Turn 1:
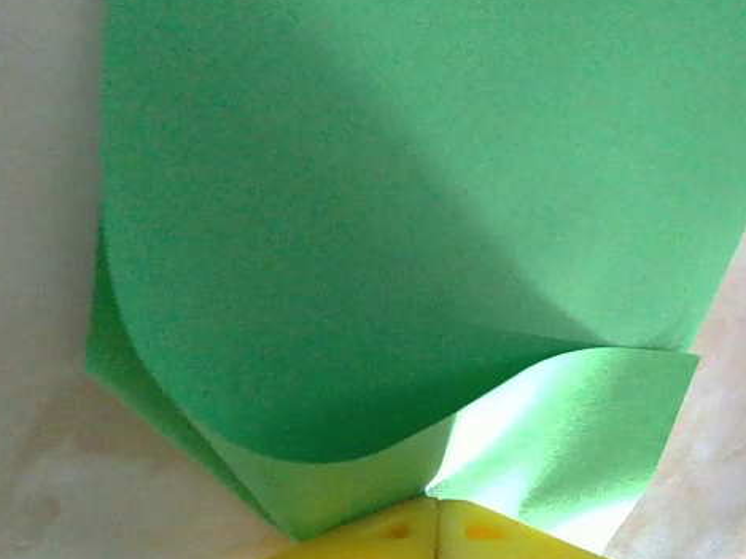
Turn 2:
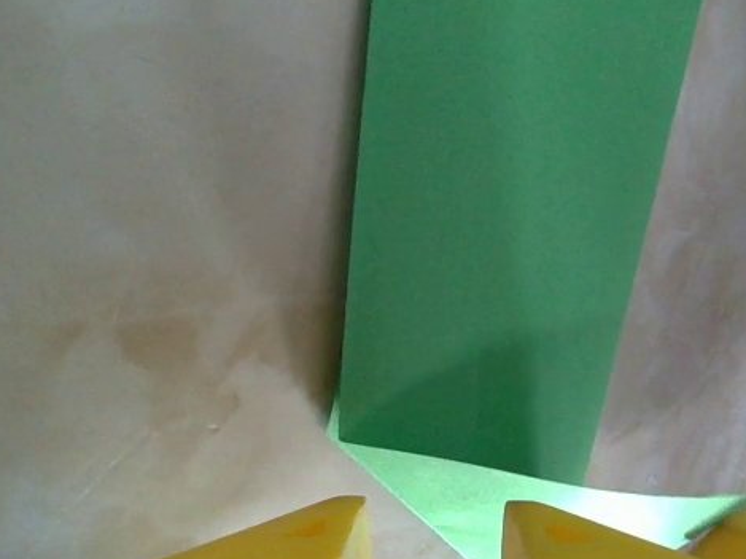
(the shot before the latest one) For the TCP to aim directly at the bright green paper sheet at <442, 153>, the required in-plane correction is 0mm right and 56mm up.
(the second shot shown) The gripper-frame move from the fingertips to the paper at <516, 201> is 15mm right, 36mm up and 49mm forward.
